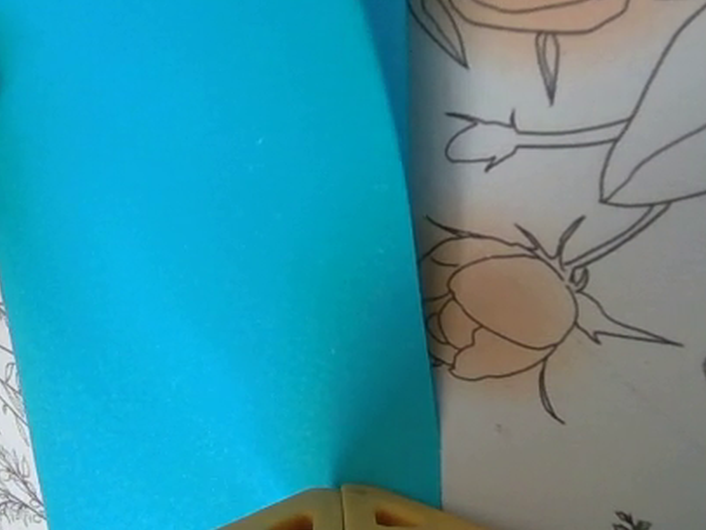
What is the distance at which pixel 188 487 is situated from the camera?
0.367ft

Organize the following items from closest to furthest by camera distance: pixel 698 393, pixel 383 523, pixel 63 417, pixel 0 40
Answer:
1. pixel 698 393
2. pixel 383 523
3. pixel 0 40
4. pixel 63 417

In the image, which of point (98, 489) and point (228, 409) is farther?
point (98, 489)

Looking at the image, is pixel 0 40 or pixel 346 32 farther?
pixel 0 40

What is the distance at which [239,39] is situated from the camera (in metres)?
0.076

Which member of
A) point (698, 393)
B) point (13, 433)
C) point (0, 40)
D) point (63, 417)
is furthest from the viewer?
point (13, 433)

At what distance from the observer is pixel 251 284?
8.8 cm

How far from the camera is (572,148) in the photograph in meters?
0.061

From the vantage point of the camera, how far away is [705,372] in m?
0.060

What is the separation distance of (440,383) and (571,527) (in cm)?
2.0

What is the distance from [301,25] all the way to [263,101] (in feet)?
0.033

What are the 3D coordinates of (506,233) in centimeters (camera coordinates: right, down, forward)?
(1.5, -0.3, 6.7)

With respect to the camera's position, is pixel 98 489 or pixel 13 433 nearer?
pixel 98 489

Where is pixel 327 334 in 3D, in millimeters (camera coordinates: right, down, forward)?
(-3, 8, 83)

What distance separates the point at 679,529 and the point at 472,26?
0.169ft

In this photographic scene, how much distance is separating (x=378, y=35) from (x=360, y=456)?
5.1cm

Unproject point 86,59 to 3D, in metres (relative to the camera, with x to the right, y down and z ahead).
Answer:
(-0.037, -0.028, 0.093)

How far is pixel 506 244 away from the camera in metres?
0.067

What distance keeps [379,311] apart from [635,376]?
0.027 m

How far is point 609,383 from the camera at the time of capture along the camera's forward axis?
0.214 ft

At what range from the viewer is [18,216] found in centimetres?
11.8

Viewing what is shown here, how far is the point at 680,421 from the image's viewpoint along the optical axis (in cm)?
6.2

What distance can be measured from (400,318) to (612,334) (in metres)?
0.023
